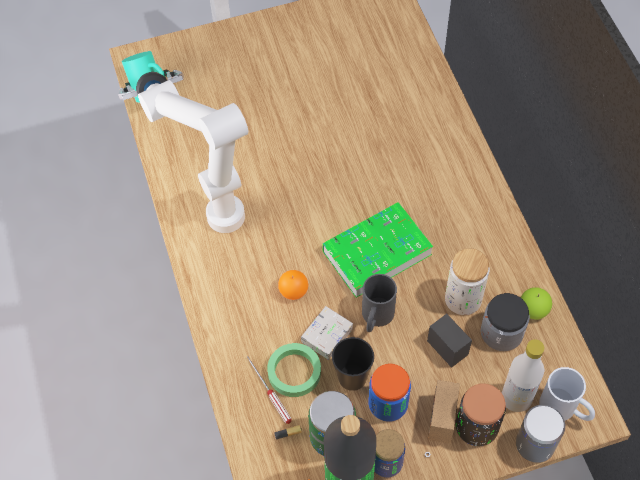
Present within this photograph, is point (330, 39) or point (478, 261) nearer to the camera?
point (478, 261)

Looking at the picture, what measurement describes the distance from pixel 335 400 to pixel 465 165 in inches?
26.46

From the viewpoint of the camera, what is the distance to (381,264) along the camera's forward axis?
2.17 meters

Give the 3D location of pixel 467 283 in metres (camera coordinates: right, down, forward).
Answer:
(0.280, 0.082, 2.033)

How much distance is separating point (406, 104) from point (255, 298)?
586 millimetres

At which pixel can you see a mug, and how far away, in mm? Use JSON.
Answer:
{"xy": [378, 293], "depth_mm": 2151}

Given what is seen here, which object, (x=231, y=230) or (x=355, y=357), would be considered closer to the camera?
(x=355, y=357)

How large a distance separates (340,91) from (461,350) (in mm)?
709

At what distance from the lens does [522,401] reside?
2.00 metres

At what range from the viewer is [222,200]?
2.17 metres

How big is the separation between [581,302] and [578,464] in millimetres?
521

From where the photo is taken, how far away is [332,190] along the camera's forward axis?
2303mm

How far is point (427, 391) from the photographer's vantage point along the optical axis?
2067 millimetres

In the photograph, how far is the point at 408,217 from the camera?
2.23 metres

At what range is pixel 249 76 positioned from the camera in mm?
2463

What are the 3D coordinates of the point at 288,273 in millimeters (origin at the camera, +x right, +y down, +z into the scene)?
(-63, 67, 2143)

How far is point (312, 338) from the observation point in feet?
6.89

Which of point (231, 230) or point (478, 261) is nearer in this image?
point (478, 261)
